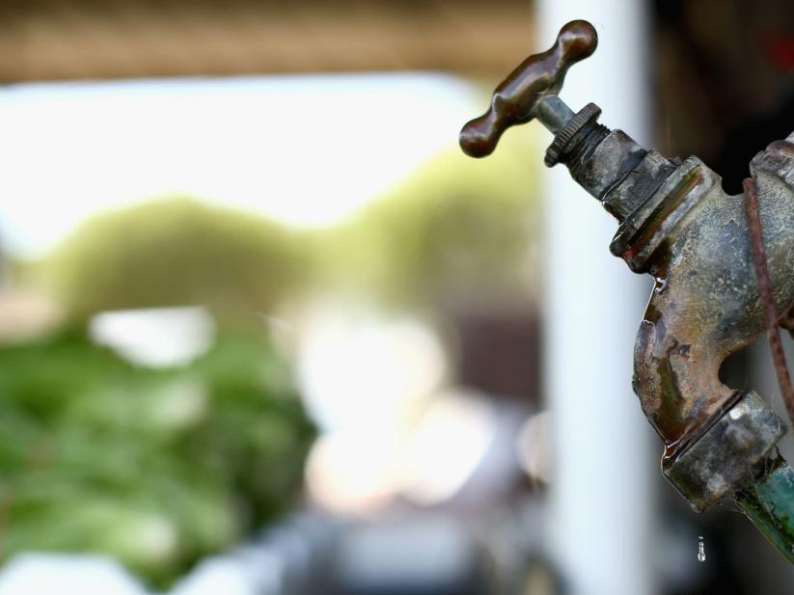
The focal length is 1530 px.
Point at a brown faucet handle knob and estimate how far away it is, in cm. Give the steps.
Position in the image: (528, 88)
Edges: (464, 151), (591, 25)
Span in the image = sqrt((591 - 464)**2 + (151 - 25)**2) = 179 px
True span ~ 5.2 cm
Depth = focal length * true span / span in the image = 1530 * 5.2 / 179 = 44.4 cm
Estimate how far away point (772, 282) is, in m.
0.457
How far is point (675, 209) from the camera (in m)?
0.453
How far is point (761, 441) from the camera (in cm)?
44.4
